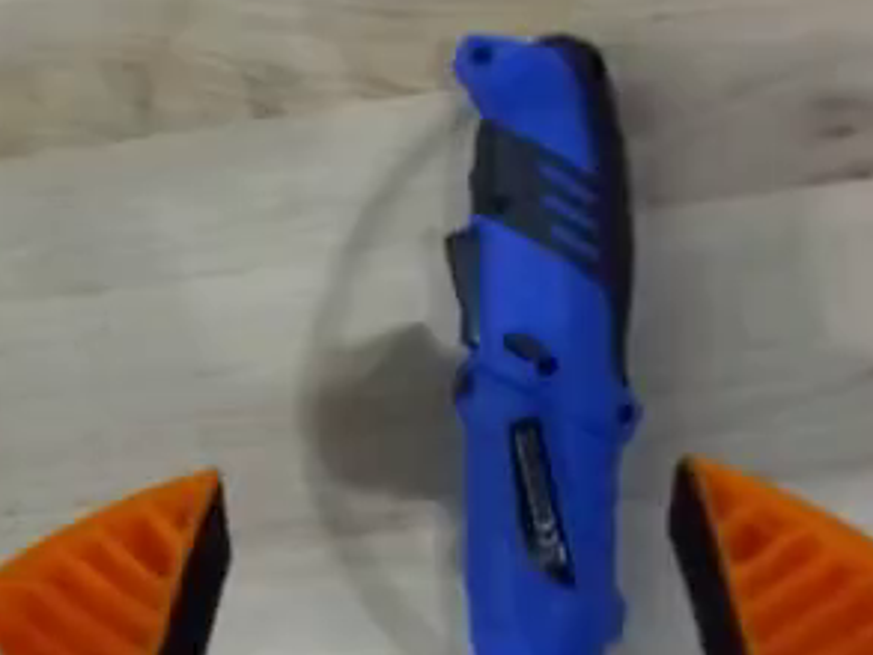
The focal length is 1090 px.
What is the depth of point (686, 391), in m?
0.356
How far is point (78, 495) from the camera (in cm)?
37.2
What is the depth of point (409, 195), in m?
0.351
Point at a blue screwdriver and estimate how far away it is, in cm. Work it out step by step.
Position in the image: (543, 242)
Edges: (460, 412), (636, 405)
Size in pixels = √((636 − 460)² + (412 − 405)²) = 176 px
Physical size ≈ 5.3 cm
Depth = focal length × physical size / size in pixels = 1090 × 5.3 / 176 = 32.8 cm
